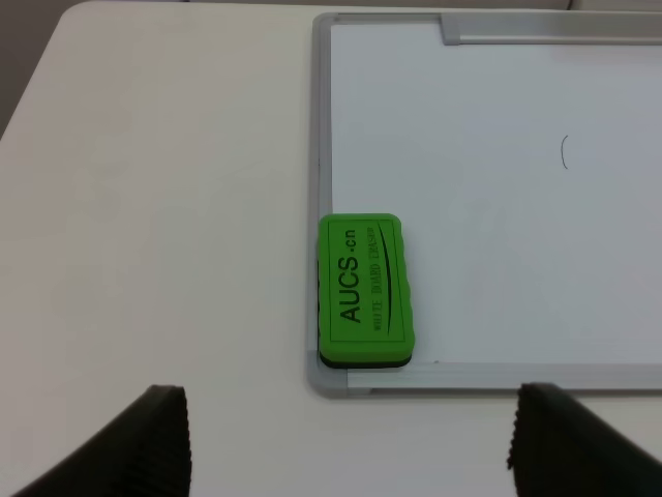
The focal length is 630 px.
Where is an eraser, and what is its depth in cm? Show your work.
Location: (363, 290)
Edge pixels: (318, 290), (409, 290)
Size in the image = 409 - 318 = 91 px
Actual size ~ 5.5 cm
Distance from the camera = focal length * actual size / size in the image = 630 * 5.5 / 91 = 38.1 cm
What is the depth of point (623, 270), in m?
0.426
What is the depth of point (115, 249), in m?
0.416
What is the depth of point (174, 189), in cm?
45.0
